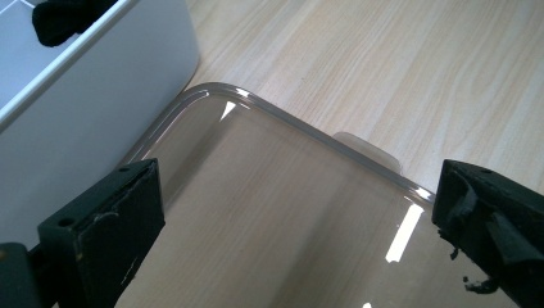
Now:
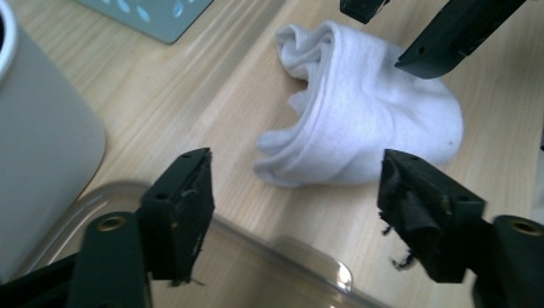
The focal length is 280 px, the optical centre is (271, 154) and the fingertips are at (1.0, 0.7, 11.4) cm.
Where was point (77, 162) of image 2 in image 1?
[176, 70]
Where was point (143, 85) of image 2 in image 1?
[226, 16]
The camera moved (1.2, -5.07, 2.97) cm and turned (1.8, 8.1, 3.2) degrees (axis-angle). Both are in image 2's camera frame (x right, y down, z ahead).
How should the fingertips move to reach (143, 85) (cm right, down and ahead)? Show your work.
In image 1: (226, 16)
Lens distortion: small
With the camera's turn undone = (226, 16) rotated by (-1.8, -8.1, -3.2) degrees = (178, 26)
Parallax in y = 26 - 85 = -59 px
Pixels from centre = 26 - 154 = -128 px
Depth = (focal length * move down - pixels from centre * move ahead) / parallax = (280 * (-5.07) - (-128) * 2.97) / (-59) = (-1419.6 - (-380.16)) / (-59) = -1039.44 / (-59) = 17.6 cm
Right of the camera ~ -8.2 cm
Down from the camera ~ -4.4 cm
Offset = (right, down, depth) - fingertips = (-8.2, -4.4, 17.6) - (1.0, 0.7, 11.4) = (-9.2, -5.1, 6.2) cm
Between the fingers? no
